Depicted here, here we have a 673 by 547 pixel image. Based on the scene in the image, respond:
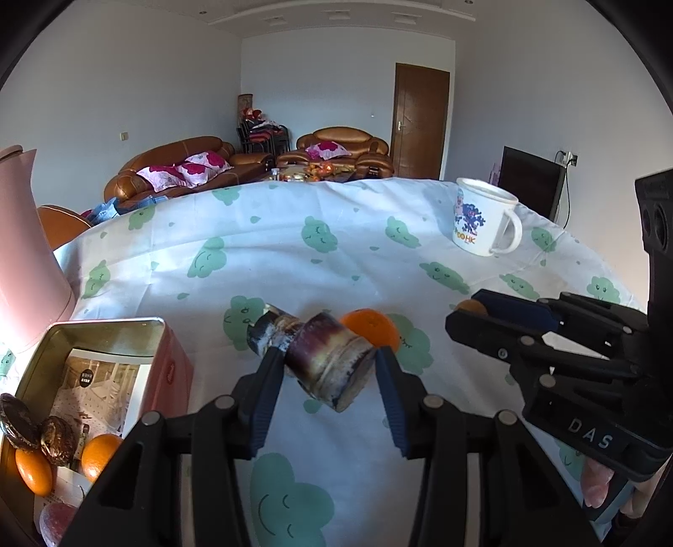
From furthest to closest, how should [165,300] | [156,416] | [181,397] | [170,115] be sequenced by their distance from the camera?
[170,115] > [165,300] > [181,397] > [156,416]

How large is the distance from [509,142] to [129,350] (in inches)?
111.10

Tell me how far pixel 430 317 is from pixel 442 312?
0.058 ft

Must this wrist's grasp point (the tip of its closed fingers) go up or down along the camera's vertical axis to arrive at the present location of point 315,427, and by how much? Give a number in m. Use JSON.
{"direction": "down", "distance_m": 0.050}

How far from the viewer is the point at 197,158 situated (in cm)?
231.9

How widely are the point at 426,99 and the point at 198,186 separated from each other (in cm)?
355.9

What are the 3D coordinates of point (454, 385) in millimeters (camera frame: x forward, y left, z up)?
(162, -91, -71)

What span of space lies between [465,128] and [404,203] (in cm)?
354.9

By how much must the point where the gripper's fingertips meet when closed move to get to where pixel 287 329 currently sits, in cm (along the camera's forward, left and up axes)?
(2.9, 2.6, 0.8)

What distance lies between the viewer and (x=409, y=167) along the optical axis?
3.761 meters

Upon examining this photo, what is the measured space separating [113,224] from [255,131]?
3.858 m

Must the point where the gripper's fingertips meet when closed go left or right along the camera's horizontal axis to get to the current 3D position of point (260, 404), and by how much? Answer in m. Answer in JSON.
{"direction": "left", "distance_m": 0.023}

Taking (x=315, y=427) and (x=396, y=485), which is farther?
(x=315, y=427)

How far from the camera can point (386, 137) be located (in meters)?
3.521

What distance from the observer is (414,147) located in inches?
140.13

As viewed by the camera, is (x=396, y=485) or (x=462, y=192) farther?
(x=462, y=192)

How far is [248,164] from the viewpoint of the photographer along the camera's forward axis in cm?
287.5

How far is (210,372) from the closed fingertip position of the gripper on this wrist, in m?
0.099

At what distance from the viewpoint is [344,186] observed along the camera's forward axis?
37.3 cm

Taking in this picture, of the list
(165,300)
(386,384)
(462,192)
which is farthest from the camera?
(462,192)

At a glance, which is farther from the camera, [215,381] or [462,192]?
[462,192]

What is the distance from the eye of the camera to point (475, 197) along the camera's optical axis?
28.7cm

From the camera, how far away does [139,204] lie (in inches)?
45.10

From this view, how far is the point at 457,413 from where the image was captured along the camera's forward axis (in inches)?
2.65

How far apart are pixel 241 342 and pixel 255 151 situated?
3.986 metres

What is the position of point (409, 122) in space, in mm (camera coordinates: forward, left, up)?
(3333, -1278, 2623)

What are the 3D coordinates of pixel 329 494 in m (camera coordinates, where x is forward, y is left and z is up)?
(0.105, 0.000, -0.111)
